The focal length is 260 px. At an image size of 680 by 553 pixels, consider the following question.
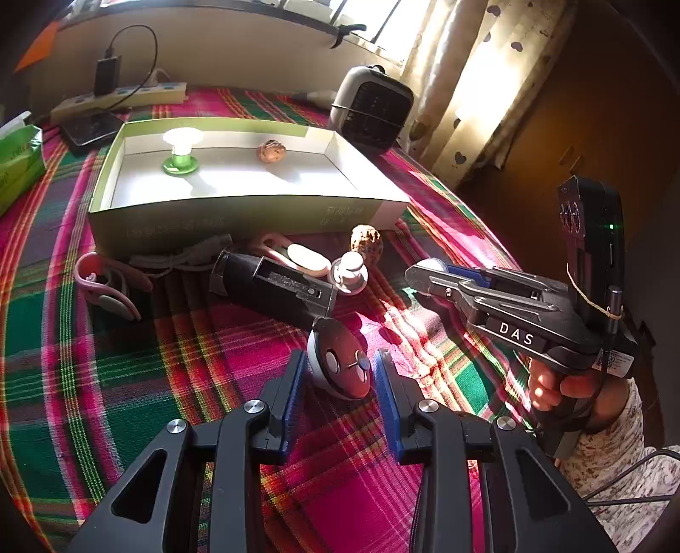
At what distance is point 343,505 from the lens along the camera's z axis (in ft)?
0.294

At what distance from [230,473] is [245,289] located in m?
0.091

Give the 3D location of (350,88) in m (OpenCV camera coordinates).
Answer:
(0.015, -0.277, 0.284)

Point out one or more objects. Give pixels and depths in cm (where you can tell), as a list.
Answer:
- walnut [271, 150]: 21.8 cm
- green spool [181, 153]: 16.7 cm
- phone [87, 128]
- small fan heater [372, 111]: 31.7 cm
- white spool [349, 272]: 15.9 cm
- open green-and-white box [238, 213]: 14.0 cm

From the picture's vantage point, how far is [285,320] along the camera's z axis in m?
0.135

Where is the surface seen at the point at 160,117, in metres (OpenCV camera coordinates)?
(-0.233, -0.225, 0.226)

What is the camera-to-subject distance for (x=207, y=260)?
0.438 feet

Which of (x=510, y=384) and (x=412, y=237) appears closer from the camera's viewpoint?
(x=510, y=384)

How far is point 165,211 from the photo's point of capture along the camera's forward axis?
0.110 m

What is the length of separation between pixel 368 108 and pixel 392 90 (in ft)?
0.153

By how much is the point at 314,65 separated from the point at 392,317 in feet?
2.092

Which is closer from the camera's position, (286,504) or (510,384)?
(286,504)

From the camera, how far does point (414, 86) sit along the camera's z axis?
48.4cm

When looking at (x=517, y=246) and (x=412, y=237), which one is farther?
(x=517, y=246)

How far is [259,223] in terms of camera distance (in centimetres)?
15.6

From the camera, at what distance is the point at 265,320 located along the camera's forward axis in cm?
13.6

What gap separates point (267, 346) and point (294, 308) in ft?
0.079

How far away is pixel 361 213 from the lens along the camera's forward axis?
201 mm
